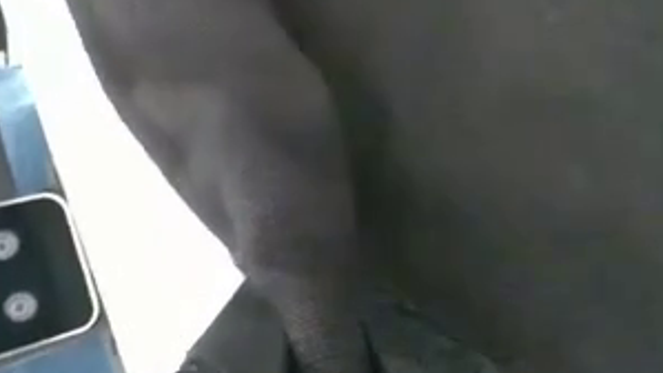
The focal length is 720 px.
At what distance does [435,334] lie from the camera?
8.3cm

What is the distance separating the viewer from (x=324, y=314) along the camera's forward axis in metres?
0.09

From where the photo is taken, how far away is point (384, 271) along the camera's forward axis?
0.423 feet

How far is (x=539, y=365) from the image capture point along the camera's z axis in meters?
0.11

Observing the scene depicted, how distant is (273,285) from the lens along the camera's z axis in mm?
96

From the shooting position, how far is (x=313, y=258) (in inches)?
4.16

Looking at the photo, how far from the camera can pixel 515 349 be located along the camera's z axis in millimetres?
116
